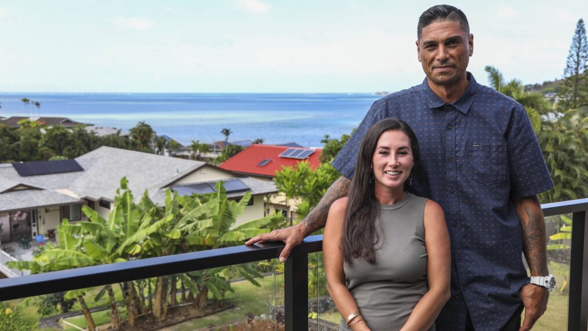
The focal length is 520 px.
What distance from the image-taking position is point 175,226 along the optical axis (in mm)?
6977

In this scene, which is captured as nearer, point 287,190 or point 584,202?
point 584,202

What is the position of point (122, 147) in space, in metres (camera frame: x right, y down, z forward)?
(-19.77, -2.11, 59.66)

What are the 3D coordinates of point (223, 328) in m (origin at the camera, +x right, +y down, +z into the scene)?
(-0.26, 0.60, 1.92)

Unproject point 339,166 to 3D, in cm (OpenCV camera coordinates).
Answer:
(16, 0, 177)

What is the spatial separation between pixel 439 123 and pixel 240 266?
82 centimetres

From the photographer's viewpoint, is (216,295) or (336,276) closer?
(336,276)

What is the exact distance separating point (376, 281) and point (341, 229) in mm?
188

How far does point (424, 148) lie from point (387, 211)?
0.26 m

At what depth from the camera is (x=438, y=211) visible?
157 centimetres

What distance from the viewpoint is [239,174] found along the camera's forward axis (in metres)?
32.7

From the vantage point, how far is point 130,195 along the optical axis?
710 centimetres

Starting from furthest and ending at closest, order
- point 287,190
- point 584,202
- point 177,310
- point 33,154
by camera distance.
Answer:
1. point 33,154
2. point 287,190
3. point 584,202
4. point 177,310

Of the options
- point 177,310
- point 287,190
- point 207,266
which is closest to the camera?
point 207,266

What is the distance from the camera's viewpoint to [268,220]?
21.7ft

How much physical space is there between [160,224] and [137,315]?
4046 mm

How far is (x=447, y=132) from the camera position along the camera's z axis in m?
1.67

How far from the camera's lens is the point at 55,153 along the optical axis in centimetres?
5181

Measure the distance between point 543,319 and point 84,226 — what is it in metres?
5.30

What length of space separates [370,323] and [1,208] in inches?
1204

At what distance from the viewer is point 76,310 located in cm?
263

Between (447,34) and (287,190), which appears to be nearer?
(447,34)

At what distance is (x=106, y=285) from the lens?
1.54 metres
